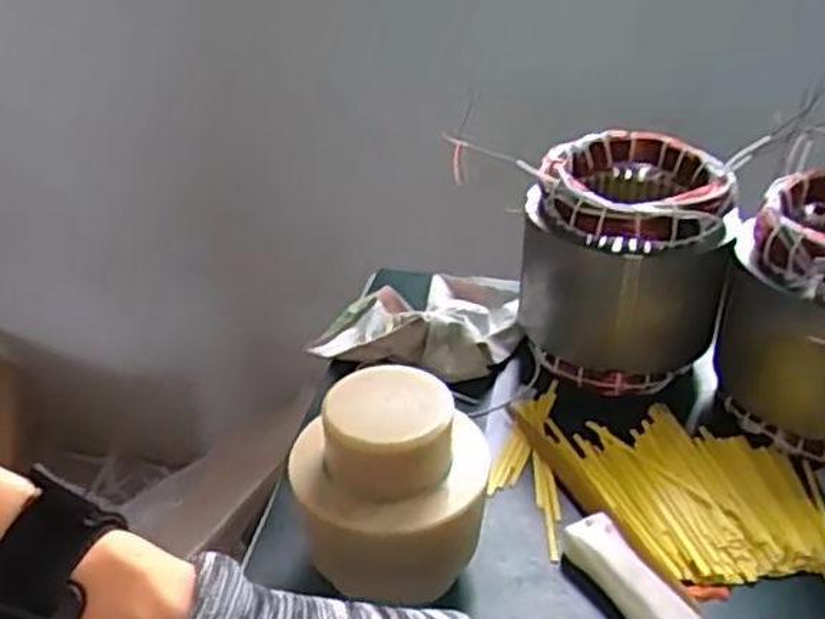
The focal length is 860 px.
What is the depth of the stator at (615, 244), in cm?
69.1
